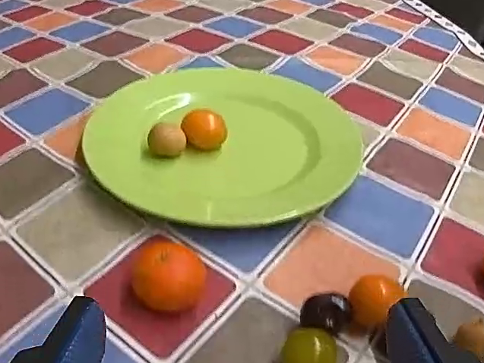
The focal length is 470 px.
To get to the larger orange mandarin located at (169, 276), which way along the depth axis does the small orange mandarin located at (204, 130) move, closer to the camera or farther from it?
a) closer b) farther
a)

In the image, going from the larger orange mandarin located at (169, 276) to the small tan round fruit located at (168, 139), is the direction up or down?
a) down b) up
b)

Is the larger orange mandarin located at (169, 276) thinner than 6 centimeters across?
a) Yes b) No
a)

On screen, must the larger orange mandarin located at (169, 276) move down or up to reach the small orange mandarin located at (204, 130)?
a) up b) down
a)

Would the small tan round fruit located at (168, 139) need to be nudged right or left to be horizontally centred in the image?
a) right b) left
a)

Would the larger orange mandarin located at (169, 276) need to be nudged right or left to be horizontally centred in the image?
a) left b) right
b)

